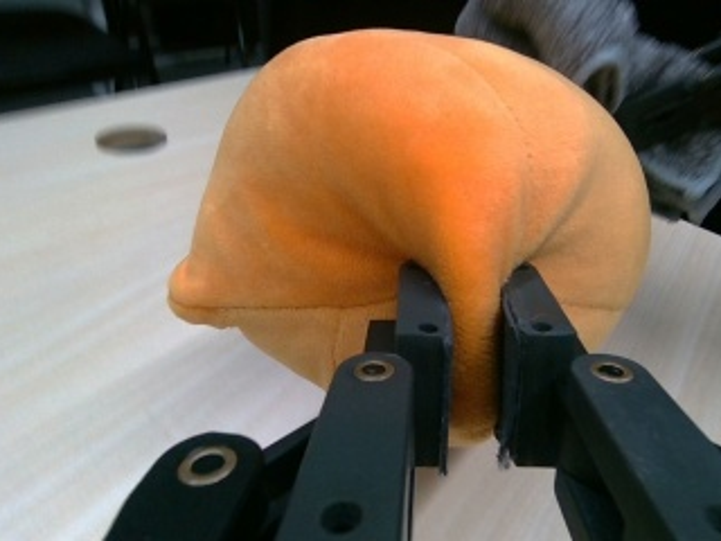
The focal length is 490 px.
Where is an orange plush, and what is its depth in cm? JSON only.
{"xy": [415, 149], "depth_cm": 8.1}
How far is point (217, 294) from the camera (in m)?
0.118
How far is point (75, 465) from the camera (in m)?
0.178
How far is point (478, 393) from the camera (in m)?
0.089
